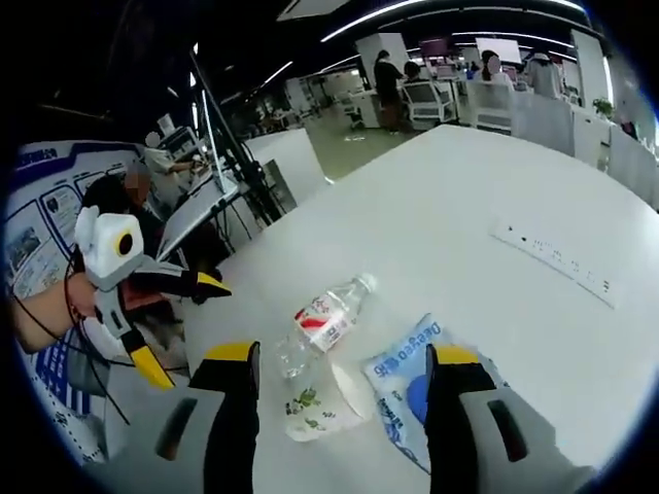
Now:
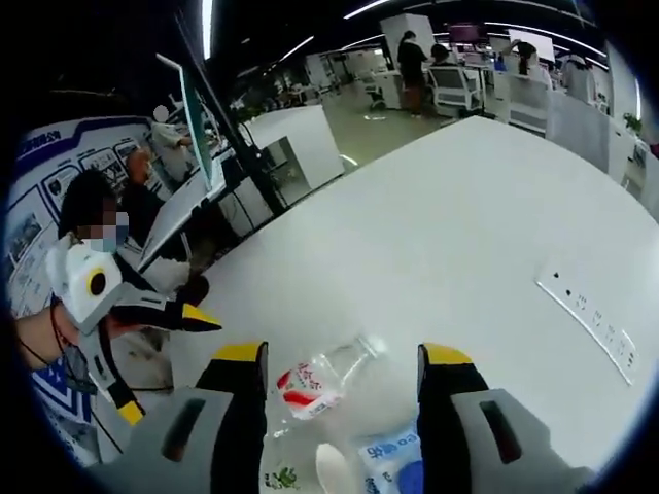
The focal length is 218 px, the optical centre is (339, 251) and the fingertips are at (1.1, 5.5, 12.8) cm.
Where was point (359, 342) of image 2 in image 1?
[358, 280]
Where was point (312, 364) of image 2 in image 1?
[323, 297]
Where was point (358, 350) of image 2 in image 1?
[358, 285]
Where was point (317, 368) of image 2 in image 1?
[327, 299]
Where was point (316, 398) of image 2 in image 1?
[328, 320]
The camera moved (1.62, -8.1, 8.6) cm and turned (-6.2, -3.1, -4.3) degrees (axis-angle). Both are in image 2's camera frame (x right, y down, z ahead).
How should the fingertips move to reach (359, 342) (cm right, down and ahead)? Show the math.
Match in image 1: (358, 280)
Lens distortion: too large to triangulate
Depth ~ 20.1 cm
Right of the camera ~ 1.9 cm
Down from the camera ~ 9.1 cm
Offset = (right, down, depth) - fingertips = (1.9, 9.1, 20.1) - (1.1, 5.5, 12.8) = (0.8, 3.6, 7.3) cm
If I closed now, would that point be between the fingertips? no
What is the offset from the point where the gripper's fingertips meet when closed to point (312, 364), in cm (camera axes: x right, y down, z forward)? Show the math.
Match in image 1: (323, 297)
Lens distortion: too large to triangulate
Depth ~ 18.7 cm
Right of the camera ~ -2.6 cm
Down from the camera ~ 10.9 cm
Offset = (right, down, depth) - fingertips = (-2.6, 10.9, 18.7) - (1.1, 5.5, 12.8) = (-3.7, 5.4, 5.9) cm
If I closed now, would that point be between the fingertips? no
